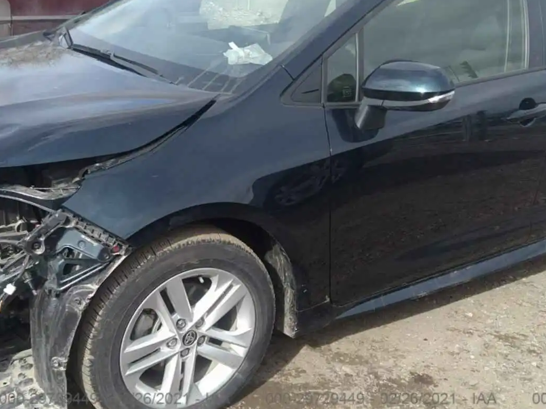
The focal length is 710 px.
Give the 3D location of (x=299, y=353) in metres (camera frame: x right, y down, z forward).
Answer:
(0.12, 0.67, 3.20)

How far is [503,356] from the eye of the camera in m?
3.33

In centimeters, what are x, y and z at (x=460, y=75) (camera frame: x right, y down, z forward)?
(81, -55, 309)

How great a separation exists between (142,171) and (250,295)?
66cm

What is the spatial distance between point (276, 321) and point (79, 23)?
1.92m

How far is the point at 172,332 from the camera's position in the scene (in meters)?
2.52

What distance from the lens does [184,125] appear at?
7.98ft

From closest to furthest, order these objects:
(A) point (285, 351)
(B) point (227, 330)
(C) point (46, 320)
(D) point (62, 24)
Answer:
1. (C) point (46, 320)
2. (B) point (227, 330)
3. (A) point (285, 351)
4. (D) point (62, 24)

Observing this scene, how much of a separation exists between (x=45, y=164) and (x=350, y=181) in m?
1.14

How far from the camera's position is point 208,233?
8.20 ft

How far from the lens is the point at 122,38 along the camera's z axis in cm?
329

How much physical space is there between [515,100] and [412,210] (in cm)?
73

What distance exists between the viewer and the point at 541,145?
3351 millimetres

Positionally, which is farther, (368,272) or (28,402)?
(368,272)

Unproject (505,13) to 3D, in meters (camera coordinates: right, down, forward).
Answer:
(1.06, -0.87, 3.28)

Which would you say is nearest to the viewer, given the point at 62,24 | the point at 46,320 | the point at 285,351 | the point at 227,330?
the point at 46,320

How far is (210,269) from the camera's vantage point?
2520 millimetres

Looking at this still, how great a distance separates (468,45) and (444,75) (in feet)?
1.86

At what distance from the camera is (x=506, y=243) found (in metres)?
3.50

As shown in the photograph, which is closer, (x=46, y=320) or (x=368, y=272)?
(x=46, y=320)

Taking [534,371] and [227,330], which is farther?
[534,371]

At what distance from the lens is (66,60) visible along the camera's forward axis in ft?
10.0

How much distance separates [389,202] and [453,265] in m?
0.62
